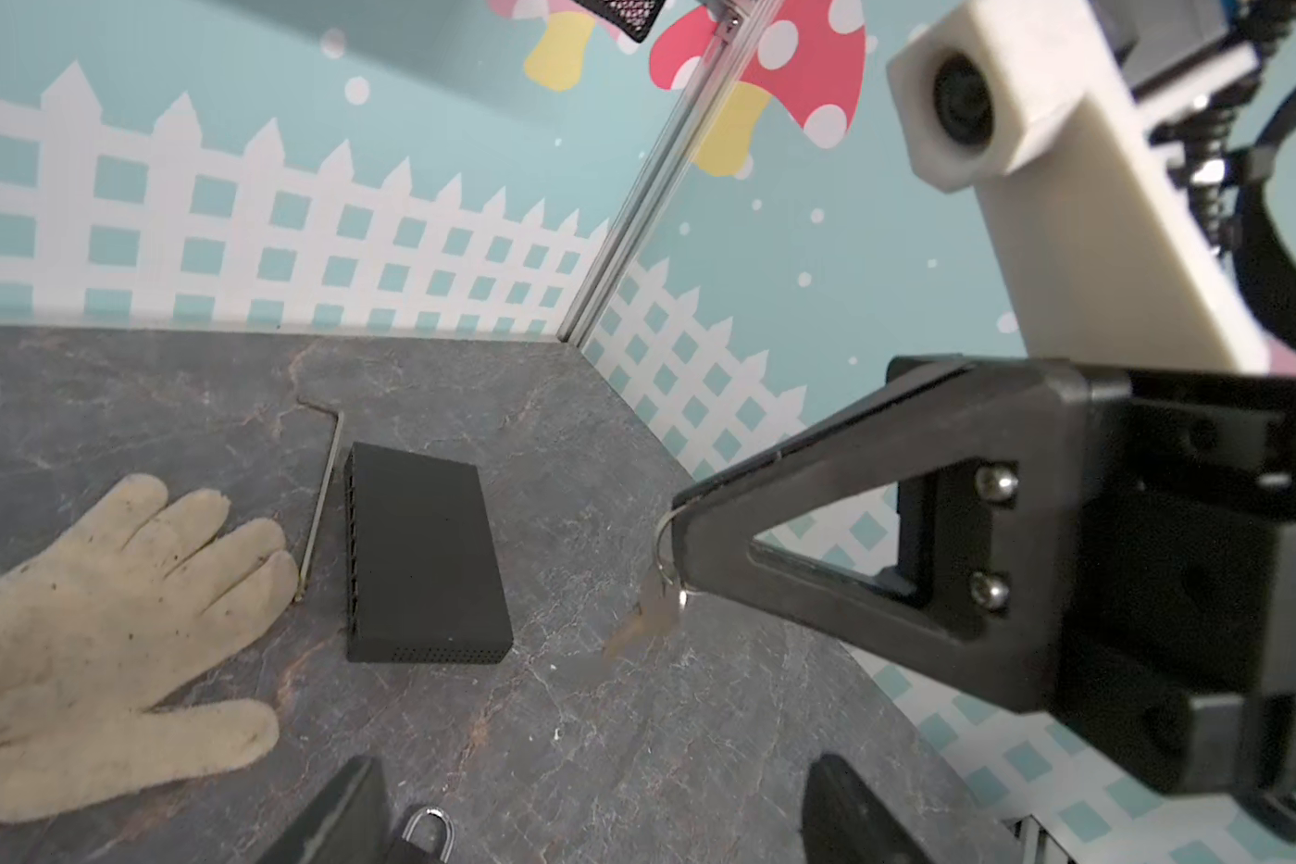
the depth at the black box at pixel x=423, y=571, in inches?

The depth is 16.2 in.

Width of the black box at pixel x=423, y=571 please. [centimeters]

Roughly 10.0 cm.

